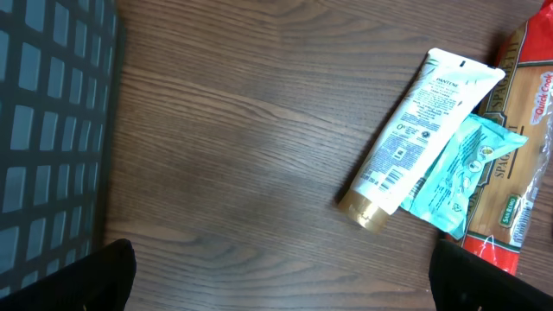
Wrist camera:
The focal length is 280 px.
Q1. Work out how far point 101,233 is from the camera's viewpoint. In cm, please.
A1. About 30.3 centimeters

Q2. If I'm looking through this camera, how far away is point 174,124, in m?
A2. About 0.308 meters

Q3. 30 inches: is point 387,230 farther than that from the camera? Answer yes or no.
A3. No

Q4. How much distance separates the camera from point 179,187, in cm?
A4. About 30.8 centimeters

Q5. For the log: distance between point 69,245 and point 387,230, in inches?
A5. About 12.3 inches

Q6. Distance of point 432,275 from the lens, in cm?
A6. About 8.7 centimeters

